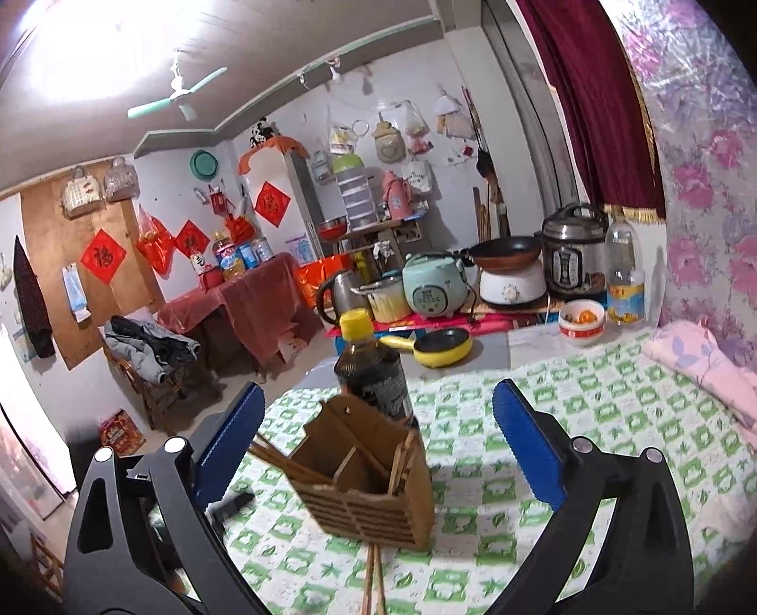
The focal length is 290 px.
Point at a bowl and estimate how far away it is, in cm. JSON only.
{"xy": [587, 334], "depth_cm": 51.4}
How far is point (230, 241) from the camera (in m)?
1.794
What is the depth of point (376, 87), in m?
2.040
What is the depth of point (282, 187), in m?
2.330
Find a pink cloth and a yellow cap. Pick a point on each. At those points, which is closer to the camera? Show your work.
Pink cloth: at (264, 304), depth ≈ 191.5 cm
Yellow cap: at (356, 325), depth ≈ 30.1 cm
Comparison: 30.1 < 191.5
Closer: yellow cap
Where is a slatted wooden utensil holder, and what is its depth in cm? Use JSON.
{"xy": [377, 498], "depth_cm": 23.2}
